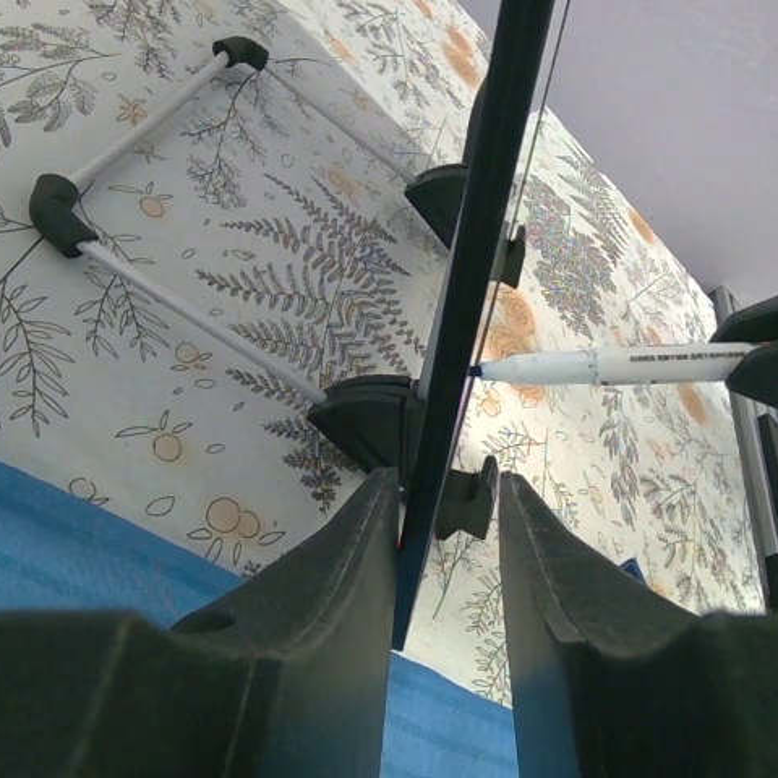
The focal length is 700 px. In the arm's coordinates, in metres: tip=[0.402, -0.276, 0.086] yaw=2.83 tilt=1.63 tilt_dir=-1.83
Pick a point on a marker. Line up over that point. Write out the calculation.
Marker: pixel (684, 363)
Spot straight below the gripper: (257, 617)
Offset right in the picture ≈ 0.052 m
Offset up in the picture ≈ 0.047 m
Picture right, in the arm's axes = (cos(yaw), sin(yaw)) = (cos(2.83), sin(2.83)) = (-0.952, 0.307)
Picture up, in the arm's axes = (-sin(yaw), cos(yaw)) = (-0.307, -0.952)
Move = offset right × picture right + offset up × picture up = 0.052 × (-0.952, 0.307) + 0.047 × (-0.307, -0.952) = (-0.064, -0.029) m
Target = tip + move = (0.402, -0.276) + (-0.064, -0.029) = (0.338, -0.305) m
Distance to move = √((-0.064)² + (-0.029)²) = 0.070 m
Lined up before the move (within 0.02 m)? 0.070 ≥ 0.02, so no
